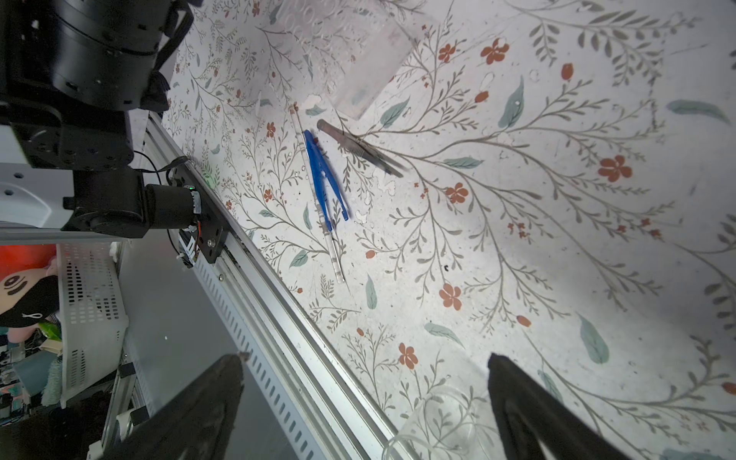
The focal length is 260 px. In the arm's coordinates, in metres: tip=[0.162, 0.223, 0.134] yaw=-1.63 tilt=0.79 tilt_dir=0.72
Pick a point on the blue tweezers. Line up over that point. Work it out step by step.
Blue tweezers: pixel (318, 165)
Going straight down, the gripper lands at: (456, 302)
Offset right in the picture ≈ -0.138 m
Offset up in the picture ≈ 0.119 m
Picture right, in the arm's axes = (cos(yaw), sin(yaw)) = (cos(-1.63), sin(-1.63)) = (-0.059, -0.998)
Picture up, in the arm's axes = (-sin(yaw), cos(yaw)) = (0.998, -0.059)
Move = offset right * picture right + offset up * picture up = -0.138 * (-0.059, -0.998) + 0.119 * (0.998, -0.059) = (0.127, 0.131) m
Target = tip + move = (0.162, 0.223) + (0.127, 0.131) = (0.289, 0.354) m
Length of the move = sqrt(0.127^2 + 0.131^2) = 0.182 m
Lined up already (within 0.02 m)? 0.182 >= 0.02, so no
